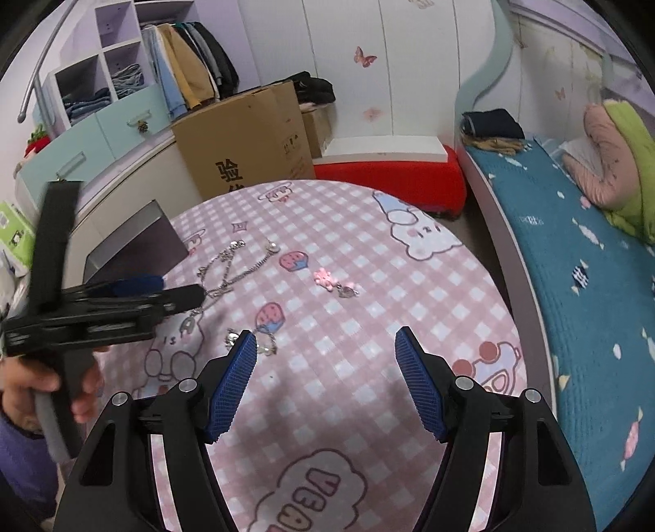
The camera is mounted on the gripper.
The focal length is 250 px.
How much further from the camera does the cardboard box at pixel 246,143 appear to be than the point at 302,221 (cm)?
50.3
Range to the red seat at pixel 389,176 (cm)?
115.2
depth from camera for the point at 468,154
(in cm)
100.6
How much farther into the scene does the point at 433,116 lie than the point at 202,161 (cm)?
26.4
What's the length of the vector from the point at 468,154 to the cardboard box at pixel 246,143 (cm)?
102.4
camera to the point at 362,426 distance pls
(in cm)
13.7
Depth estimate for the point at 427,86, please. (in cm)
101.6
What distance separates the point at 427,86 from the red seat at pixel 389,176 (cm)?
61.4
